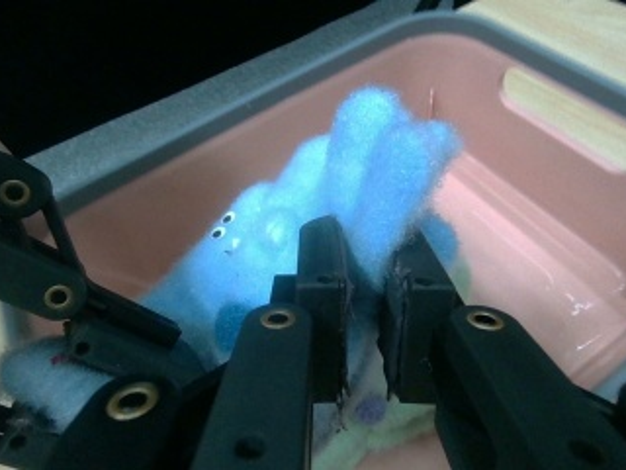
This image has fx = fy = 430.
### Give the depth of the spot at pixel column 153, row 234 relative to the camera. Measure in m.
I'd estimate 0.234 m.

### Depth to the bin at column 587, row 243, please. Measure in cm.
It's roughly 23.5 cm from the lens.

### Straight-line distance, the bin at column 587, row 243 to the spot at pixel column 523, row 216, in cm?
Straight line: 3.7 cm.

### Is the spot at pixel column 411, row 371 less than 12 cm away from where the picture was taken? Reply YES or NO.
YES

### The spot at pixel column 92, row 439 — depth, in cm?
Approximately 4.9 cm.

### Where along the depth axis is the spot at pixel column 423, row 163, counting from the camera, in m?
It's 0.069 m away.

